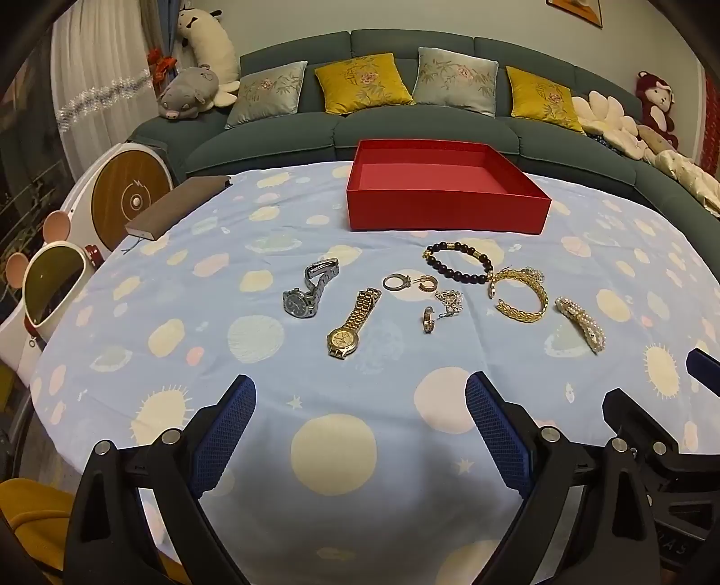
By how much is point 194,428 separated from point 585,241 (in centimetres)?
42.9

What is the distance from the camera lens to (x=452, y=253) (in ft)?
0.895

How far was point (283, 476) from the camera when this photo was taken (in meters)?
0.138

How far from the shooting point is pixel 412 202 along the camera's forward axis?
0.914 feet

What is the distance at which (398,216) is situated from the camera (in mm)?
292

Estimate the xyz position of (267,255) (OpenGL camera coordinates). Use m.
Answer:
(-0.102, 0.051, -0.290)

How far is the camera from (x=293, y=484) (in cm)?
13.4

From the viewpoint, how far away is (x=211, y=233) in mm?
344

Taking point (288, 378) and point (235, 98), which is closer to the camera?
point (288, 378)

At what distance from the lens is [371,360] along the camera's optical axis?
19.3 centimetres

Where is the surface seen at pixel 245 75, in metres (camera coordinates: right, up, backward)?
(-0.677, 1.326, -1.121)

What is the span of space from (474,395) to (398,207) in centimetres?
22.7

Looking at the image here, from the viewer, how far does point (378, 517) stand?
11.9cm

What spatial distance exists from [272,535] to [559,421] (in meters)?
0.193

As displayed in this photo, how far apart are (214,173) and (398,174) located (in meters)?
0.952

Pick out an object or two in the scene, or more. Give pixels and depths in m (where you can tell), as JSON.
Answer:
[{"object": "dark bead bracelet", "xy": [459, 261]}, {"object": "silver watch", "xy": [311, 288], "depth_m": 0.242}, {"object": "brown notebook", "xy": [180, 205], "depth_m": 0.411}, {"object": "empty red box", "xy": [446, 209], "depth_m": 0.281}, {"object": "pearl hair clip", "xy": [588, 326], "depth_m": 0.180}, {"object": "gold watch", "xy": [353, 324], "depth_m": 0.214}]

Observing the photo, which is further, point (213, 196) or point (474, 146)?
point (213, 196)

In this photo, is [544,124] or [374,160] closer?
[374,160]
